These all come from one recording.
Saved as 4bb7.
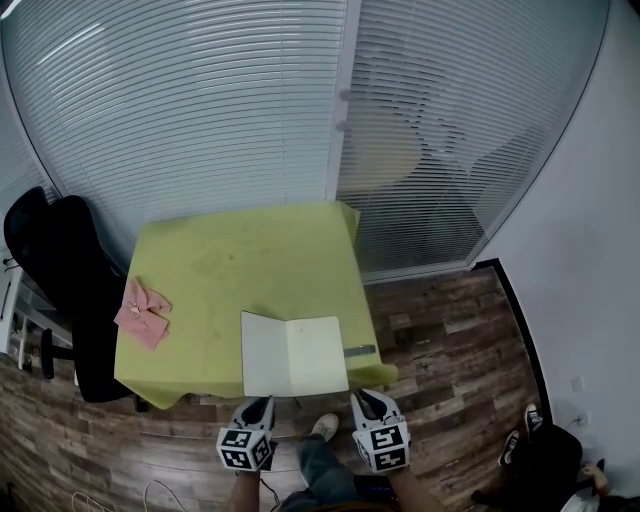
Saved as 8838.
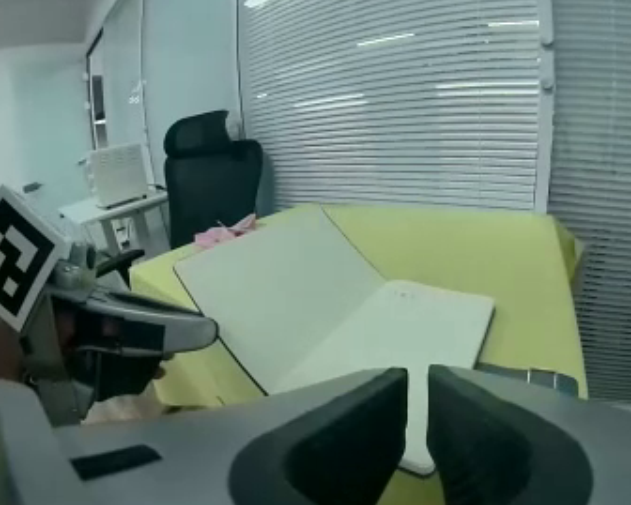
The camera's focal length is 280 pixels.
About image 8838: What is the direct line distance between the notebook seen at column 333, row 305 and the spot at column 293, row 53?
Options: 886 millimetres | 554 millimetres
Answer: 886 millimetres
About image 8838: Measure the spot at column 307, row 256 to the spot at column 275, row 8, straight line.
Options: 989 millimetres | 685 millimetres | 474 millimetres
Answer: 989 millimetres
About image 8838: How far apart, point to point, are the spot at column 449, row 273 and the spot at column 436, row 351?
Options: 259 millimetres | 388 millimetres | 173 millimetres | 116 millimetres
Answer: 173 millimetres
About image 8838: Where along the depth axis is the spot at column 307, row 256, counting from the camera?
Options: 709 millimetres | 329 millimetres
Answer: 329 millimetres
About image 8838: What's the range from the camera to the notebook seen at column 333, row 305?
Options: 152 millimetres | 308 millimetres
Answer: 308 millimetres
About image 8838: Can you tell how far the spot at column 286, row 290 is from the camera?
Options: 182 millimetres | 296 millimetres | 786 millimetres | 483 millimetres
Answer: 296 millimetres
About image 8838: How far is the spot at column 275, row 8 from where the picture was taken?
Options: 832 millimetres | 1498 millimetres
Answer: 832 millimetres
